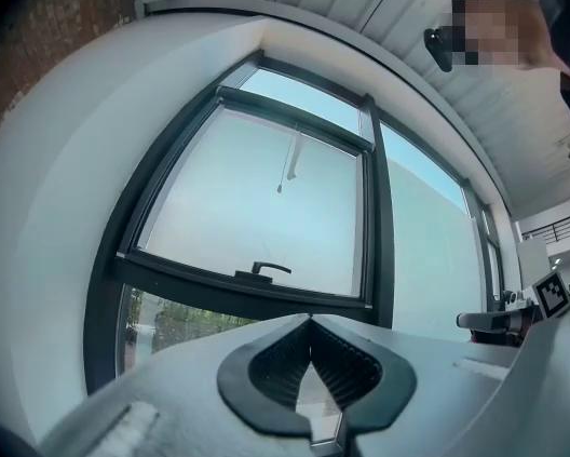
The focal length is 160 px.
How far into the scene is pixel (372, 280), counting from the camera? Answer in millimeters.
520 millimeters, roughly.
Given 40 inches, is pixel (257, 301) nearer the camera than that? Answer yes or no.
yes
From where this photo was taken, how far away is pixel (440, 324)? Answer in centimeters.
Maybe 61.9 centimeters.
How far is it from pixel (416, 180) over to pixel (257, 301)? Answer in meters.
Straight line: 1.270 meters.
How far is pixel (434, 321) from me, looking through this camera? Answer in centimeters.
Somewhere near 61.2 centimeters.
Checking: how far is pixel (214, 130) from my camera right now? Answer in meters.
0.653 meters.
